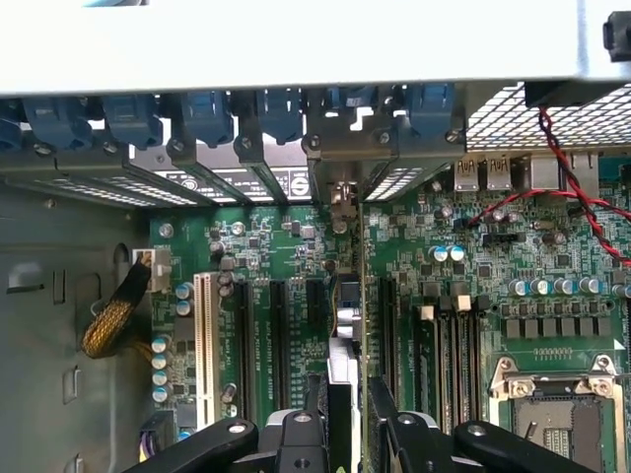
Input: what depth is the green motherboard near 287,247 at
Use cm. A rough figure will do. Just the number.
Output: 22
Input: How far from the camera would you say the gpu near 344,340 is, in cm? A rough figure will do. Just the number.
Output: 16
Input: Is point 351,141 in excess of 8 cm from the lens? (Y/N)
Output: Y
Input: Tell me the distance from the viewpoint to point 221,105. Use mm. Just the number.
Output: 101
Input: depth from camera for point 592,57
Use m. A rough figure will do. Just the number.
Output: 0.07
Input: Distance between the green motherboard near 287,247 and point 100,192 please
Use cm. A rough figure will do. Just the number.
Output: 10
